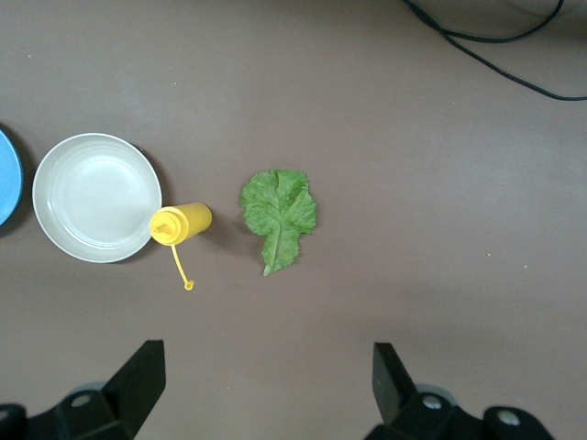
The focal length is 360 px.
Looking at this frame, how far are the fingertips from the lettuce leaf at pixel (278, 203) (cm)? Reply in plain English. The lettuce leaf at pixel (278, 203) lies roughly 40.1 centimetres from the fingertips.
Is the yellow squeeze bottle at pixel (174, 224) left or right of the gripper, and by how much (cm)? Reply in plain English. To line the gripper up with the yellow squeeze bottle at pixel (174, 224), it needs to move 13.1 centimetres left.
Would the gripper still be short of the yellow squeeze bottle at pixel (174, 224) after advancing 50 centimetres in the direction it points? no
How much should the hand move up or down, in its own frame, to line up with the yellow squeeze bottle at pixel (174, 224) (cm)? Reply in plain English. In the eye-in-hand camera, the up/down gap between the gripper's aim and the yellow squeeze bottle at pixel (174, 224) is 2.6 centimetres up.
